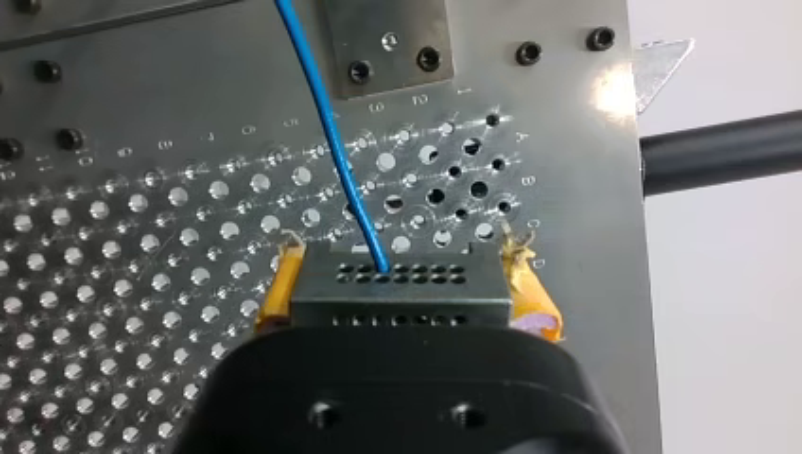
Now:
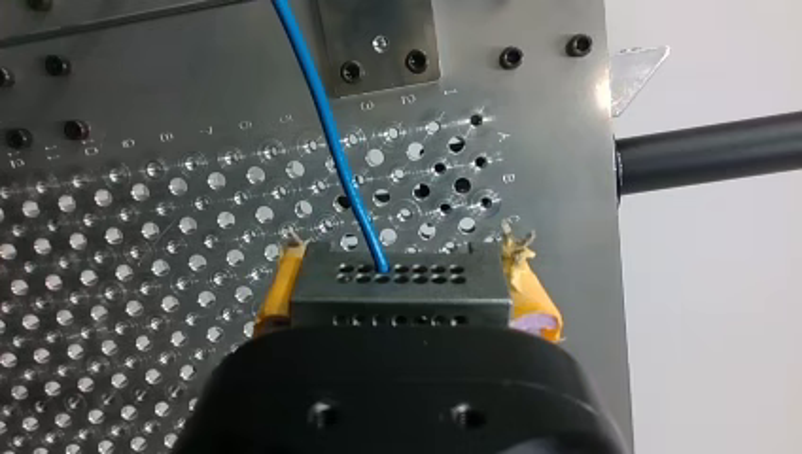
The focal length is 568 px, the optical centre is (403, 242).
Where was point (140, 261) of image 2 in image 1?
[140, 276]
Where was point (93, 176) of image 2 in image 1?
[88, 188]
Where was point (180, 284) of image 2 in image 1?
[182, 299]
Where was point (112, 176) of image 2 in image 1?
[108, 187]
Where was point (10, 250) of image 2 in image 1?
[2, 266]
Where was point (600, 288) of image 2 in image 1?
[625, 295]
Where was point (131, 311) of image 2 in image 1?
[131, 328]
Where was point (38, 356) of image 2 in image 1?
[34, 377]
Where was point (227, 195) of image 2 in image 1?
[231, 205]
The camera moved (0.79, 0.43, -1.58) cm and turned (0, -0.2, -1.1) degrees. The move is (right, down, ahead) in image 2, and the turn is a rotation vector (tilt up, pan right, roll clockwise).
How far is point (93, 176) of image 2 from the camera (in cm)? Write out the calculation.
Same point in image 1: (88, 188)
Lens distortion: small
Without the rotation = (88, 188) rotated by (0, 0.2, 1.1) degrees = (92, 182)
Disparity in y = 182 - 176 = 6 px, too small to triangulate
Estimated depth: about 29.9 cm
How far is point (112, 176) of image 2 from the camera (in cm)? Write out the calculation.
Same point in image 1: (108, 187)
Lens distortion: small
Without the rotation = (108, 187) rotated by (0, 0.2, 1.1) degrees = (112, 181)
Disparity in y = 181 - 176 = 5 px, too small to triangulate
Estimated depth: about 30.0 cm
